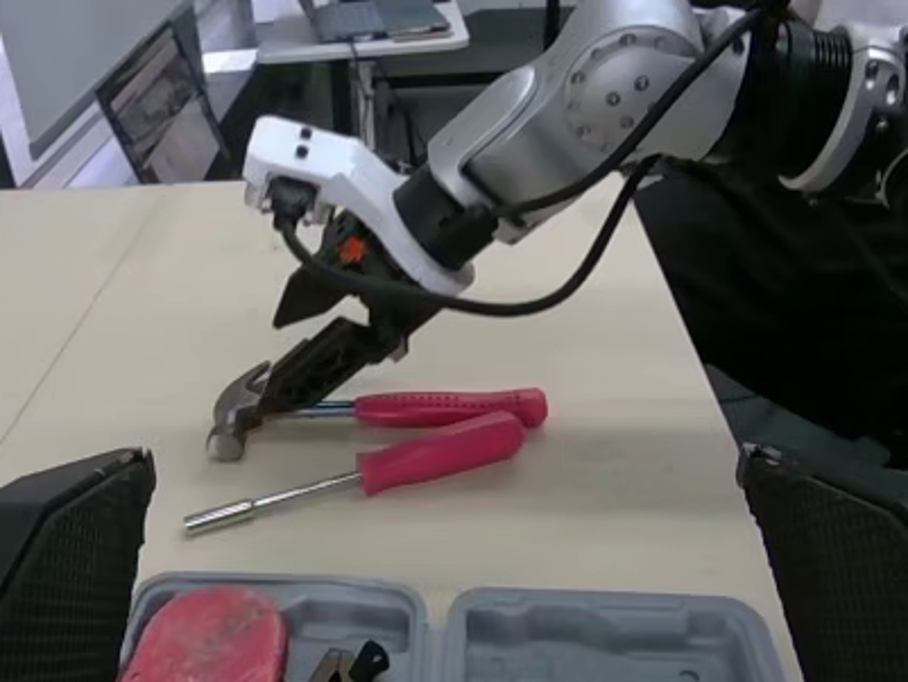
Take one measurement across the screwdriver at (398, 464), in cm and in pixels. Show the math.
Real size: about 17.3 cm
Opposite edges: (183, 526), (523, 429)
Apparent size = sqrt((523 - 183)^2 + (526 - 429)^2) = 354 px
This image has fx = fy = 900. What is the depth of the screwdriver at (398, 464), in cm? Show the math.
Distance = focal length * real size / apparent size = 900 * 17.3 / 354 = 44.0 cm
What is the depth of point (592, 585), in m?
0.382
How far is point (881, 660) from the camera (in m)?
0.074
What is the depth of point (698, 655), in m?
0.336
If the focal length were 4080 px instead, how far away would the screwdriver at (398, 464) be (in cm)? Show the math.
Distance = focal length * real size / apparent size = 4080 * 17.3 / 354 = 199.4 cm
